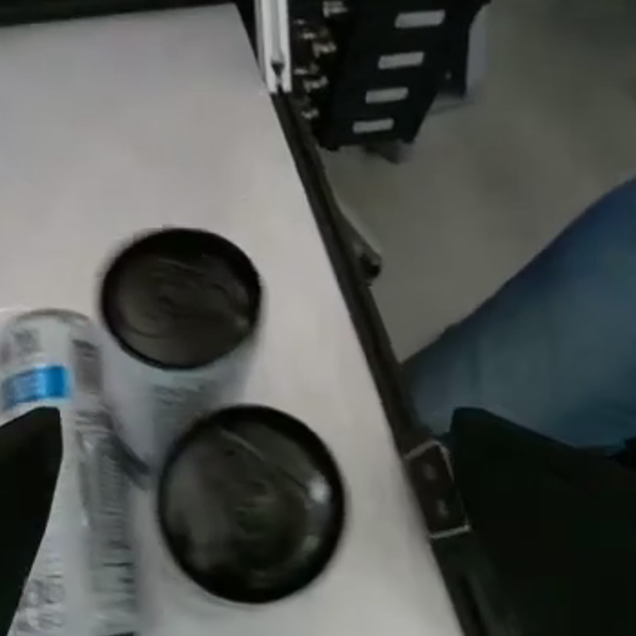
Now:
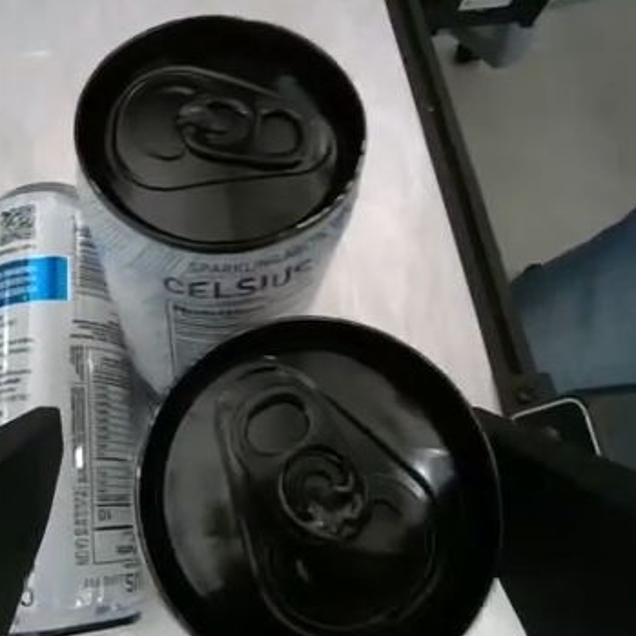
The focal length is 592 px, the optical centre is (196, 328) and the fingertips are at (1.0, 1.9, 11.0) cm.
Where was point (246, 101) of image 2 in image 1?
[195, 280]
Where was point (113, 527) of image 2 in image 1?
[116, 564]
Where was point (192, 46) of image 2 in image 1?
[161, 246]
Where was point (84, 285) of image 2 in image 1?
[81, 385]
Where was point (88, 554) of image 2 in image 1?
[99, 585]
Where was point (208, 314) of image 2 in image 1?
[180, 406]
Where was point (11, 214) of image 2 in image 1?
[23, 335]
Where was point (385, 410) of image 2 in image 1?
[285, 456]
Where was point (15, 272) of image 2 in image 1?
[28, 378]
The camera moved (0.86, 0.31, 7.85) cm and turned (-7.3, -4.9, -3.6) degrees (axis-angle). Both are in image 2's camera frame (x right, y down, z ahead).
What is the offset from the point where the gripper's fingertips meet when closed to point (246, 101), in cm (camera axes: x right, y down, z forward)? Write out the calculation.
In image 1: (195, 280)
Lens distortion: small
Corrected for the turn = (195, 280) rotated by (7.3, 4.9, 3.6) degrees = (252, 204)
Parallax in y = 204 - 101 = 103 px
Pixels from centre = 204 - 328 = -124 px
Depth = (focal length × move down - pixels from centre × move ahead) / parallax = (592 × 0.31 - (-124) × 7.85) / 103 = (183.52 - (-973.4)) / 103 = 1156.92 / 103 = 11.2 cm
Right of the camera = (x - centre x) × depth / focal length = (246 - 196) × 11.2 / 592 = 0.9 cm
Down from the camera = (y - centre y) × depth / focal length = (101 - 328) × 11.2 / 592 = -4.3 cm
From the fingertips = (right, down, depth) - fingertips = (0.9, -4.3, 11.2) - (1.0, 1.9, 11.0) = (-0.1, -6.2, 0.2) cm
Is that point where the fingertips would close? no
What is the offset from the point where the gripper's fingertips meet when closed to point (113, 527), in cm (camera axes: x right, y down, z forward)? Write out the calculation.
In image 1: (116, 564)
Lens distortion: small
Corrected for the turn = (116, 564) rotated by (7.3, 4.9, 3.6) degrees = (158, 475)
Parallax in y = 475 - 527 = -52 px
Pixels from centre = 475 - 328 = 147 px
Depth = (focal length × move down - pixels from centre × move ahead) / parallax = (592 × 0.31 - 147 × 7.85) / (-52) = (183.52 - 1153.95) / (-52) = -970.43 / (-52) = 18.7 cm
Right of the camera = (x - centre x) × depth / focal length = (113 - 196) × 18.7 / 592 = -2.6 cm
Down from the camera = (y - centre y) × depth / focal length = (527 - 328) × 18.7 / 592 = 6.3 cm
From the fingertips = (right, down, depth) - fingertips = (-2.6, 6.3, 18.7) - (1.0, 1.9, 11.0) = (-3.6, 4.4, 7.7) cm
Is that point where the fingertips would close? no
